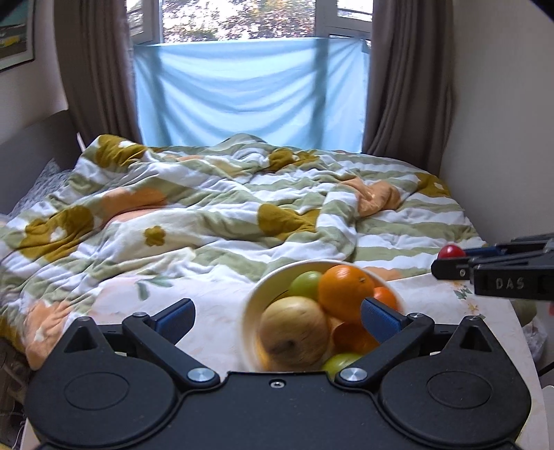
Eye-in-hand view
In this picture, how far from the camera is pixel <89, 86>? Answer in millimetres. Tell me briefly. The distance between the lens and pixel <89, 86> is 896 millimetres.
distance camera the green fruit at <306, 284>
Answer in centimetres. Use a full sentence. From the lens, the green fruit at <306, 284> is about 27.0 centimetres away.
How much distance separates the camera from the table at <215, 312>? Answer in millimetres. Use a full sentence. The table at <215, 312> appears at a camera distance of 302 millimetres.
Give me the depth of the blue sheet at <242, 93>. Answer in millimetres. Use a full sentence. The camera sees the blue sheet at <242, 93> at a depth of 1190 millimetres.
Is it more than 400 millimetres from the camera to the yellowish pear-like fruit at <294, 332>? no
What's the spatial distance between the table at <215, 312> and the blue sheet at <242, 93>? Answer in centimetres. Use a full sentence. The real-world distance between the table at <215, 312> and the blue sheet at <242, 93> is approximately 124.3 centimetres.
